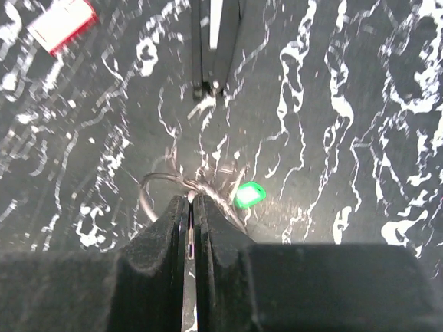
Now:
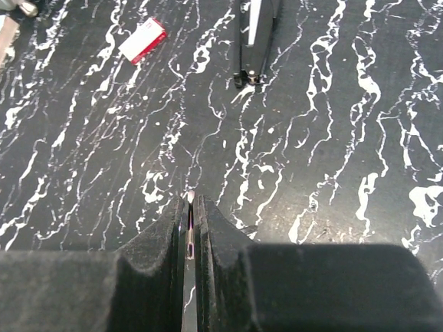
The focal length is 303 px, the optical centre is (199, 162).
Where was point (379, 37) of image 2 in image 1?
[351, 51]
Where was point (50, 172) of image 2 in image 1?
out of view
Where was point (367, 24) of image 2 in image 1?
[339, 35]
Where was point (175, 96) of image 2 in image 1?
[114, 105]
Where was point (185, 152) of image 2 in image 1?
[131, 179]
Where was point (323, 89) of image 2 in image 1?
[295, 107]
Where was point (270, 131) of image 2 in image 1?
[235, 156]
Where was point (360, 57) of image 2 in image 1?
[333, 74]
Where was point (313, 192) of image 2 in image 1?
[286, 229]
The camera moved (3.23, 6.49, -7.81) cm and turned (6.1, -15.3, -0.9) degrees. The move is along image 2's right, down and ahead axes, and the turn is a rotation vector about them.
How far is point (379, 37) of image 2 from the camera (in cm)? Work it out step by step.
Same point in image 1: (351, 51)
Lens distortion: small
Corrected for the turn = (351, 51) rotated by (-6.1, 15.3, 0.9) degrees = (465, 72)
Shift in x = 465 - 379 = 86 px
Pixels from centre = 465 - 199 = 266 px
Depth = (focal length * move right - pixels from centre * move ahead) / shift = (303 * 3.23 - 266 * (-7.81)) / 86 = (978.69 - (-2077.46)) / 86 = 3056.15 / 86 = 35.5 cm
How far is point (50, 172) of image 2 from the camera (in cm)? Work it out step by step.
Same point in image 1: out of view, so can't triangulate
Depth ~ 45.8 cm
